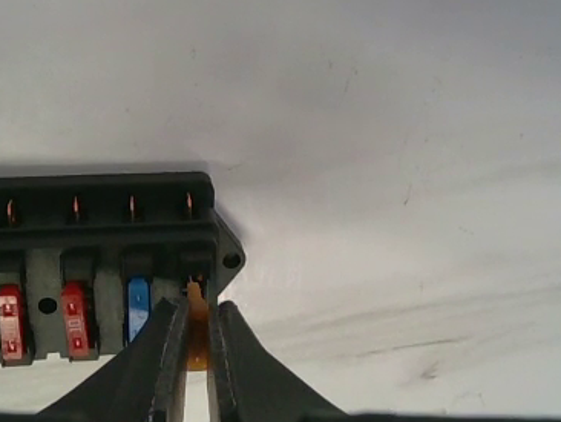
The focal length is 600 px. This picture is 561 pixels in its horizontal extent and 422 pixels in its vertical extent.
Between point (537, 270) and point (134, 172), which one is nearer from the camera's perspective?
point (134, 172)

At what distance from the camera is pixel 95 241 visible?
149 mm

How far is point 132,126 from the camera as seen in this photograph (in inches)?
6.51

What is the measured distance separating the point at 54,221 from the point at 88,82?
38 millimetres

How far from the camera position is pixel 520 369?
24.6 cm

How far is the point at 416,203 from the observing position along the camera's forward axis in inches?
7.90

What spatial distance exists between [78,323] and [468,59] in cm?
13.3

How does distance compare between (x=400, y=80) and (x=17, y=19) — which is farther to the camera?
(x=400, y=80)

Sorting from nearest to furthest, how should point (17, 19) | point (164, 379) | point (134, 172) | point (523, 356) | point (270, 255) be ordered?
point (164, 379), point (17, 19), point (134, 172), point (270, 255), point (523, 356)

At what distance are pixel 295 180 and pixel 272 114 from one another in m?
0.022

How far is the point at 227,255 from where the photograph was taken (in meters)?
0.172

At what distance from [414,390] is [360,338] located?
0.123ft

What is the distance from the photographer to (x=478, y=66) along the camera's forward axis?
18.7cm

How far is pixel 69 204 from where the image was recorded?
0.514ft

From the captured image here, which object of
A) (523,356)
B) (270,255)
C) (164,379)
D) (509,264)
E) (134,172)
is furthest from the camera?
(523,356)

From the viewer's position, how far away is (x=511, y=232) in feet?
0.708

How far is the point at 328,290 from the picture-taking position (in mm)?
206

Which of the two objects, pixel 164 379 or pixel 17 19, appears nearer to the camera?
pixel 164 379

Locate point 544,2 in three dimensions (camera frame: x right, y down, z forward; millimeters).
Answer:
(75, -59, 184)

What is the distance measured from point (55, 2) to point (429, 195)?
12.6 cm

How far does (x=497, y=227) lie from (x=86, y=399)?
168 mm

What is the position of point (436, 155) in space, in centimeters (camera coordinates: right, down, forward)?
(4.8, -1.7, 19.5)

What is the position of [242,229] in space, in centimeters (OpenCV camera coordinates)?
(-1.2, 0.6, 18.8)
